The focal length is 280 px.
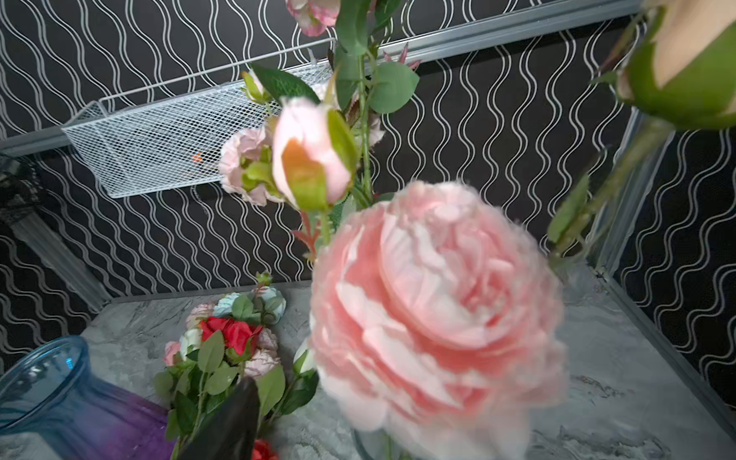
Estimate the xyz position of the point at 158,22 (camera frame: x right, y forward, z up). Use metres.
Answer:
(-0.324, 0.403, 0.300)

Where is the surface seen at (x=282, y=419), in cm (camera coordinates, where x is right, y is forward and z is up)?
(-13.2, 41.5, -27.0)

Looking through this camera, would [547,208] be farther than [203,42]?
Yes

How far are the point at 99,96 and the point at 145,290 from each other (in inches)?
18.43

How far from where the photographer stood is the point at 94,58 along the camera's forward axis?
424mm

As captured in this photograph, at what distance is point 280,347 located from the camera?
1.680 feet

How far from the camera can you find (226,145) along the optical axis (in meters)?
0.249

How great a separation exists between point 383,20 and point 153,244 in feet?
2.334

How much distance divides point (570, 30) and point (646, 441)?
0.489 meters

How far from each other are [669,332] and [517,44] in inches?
19.00

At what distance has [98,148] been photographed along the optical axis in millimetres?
353

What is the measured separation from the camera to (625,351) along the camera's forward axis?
1.455ft

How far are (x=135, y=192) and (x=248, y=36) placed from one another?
28.2cm

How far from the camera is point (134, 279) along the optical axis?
27.00 inches

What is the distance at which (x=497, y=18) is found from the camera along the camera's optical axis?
1.254 ft

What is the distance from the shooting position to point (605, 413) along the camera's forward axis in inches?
15.19

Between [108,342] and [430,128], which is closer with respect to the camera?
[430,128]

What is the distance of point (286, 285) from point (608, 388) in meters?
0.575

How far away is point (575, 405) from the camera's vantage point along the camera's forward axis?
39.5 cm

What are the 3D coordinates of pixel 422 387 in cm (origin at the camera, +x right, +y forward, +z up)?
(1.2, 6.8, -3.5)

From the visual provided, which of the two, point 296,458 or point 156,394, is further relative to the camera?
point 156,394

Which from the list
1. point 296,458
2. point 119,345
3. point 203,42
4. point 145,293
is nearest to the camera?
point 296,458

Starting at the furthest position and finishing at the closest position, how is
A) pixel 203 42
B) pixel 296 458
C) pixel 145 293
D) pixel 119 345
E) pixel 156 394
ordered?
1. pixel 145 293
2. pixel 119 345
3. pixel 156 394
4. pixel 203 42
5. pixel 296 458
